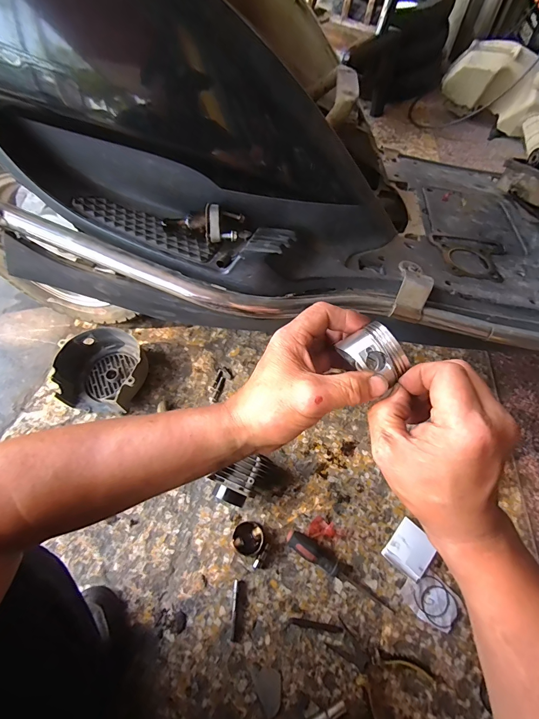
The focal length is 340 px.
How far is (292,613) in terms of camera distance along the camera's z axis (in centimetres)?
53.9

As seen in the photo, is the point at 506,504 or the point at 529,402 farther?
the point at 529,402

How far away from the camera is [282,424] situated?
0.761ft

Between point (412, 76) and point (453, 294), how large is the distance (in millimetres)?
1105

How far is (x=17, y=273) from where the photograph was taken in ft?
1.15

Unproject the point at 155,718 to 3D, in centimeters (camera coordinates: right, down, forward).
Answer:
(-16.3, 51.5, 48.6)

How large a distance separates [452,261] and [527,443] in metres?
0.42

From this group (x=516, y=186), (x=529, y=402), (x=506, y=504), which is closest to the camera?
(x=516, y=186)

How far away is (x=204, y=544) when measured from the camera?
1.929 ft

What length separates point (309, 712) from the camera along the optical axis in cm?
48.2

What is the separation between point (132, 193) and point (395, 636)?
707 millimetres

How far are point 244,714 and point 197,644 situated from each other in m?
0.11

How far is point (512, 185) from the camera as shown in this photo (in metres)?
0.55

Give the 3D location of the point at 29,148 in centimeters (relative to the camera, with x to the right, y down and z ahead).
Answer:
(-22.2, -19.5, 31.3)

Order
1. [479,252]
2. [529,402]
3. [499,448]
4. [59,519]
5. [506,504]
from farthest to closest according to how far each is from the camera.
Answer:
[529,402] → [506,504] → [479,252] → [59,519] → [499,448]

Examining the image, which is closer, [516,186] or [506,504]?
[516,186]

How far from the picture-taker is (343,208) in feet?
1.33

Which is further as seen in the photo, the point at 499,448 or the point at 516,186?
the point at 516,186

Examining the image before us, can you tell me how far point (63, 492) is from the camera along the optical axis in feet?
0.76

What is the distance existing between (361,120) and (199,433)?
582 mm

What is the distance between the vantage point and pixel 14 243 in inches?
12.32

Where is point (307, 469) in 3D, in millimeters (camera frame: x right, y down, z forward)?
(71, 209, 642)

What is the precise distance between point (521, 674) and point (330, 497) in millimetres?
433
